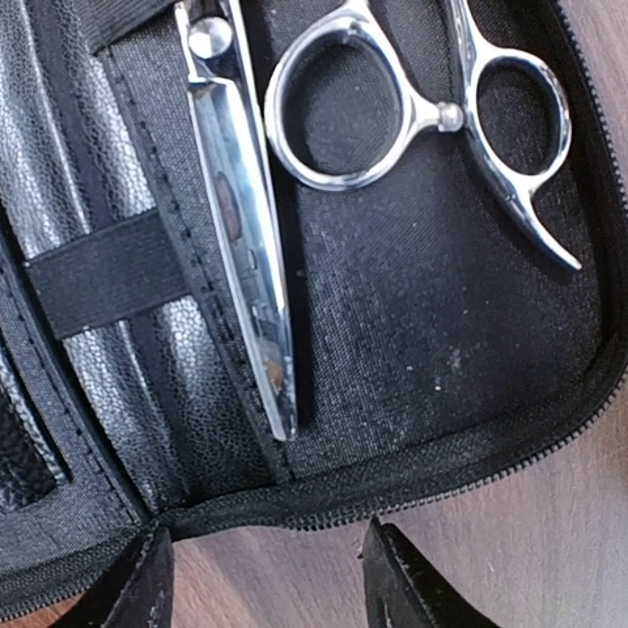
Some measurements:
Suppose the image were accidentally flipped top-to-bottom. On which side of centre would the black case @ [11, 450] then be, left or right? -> left
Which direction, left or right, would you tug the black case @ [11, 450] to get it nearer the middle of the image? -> right
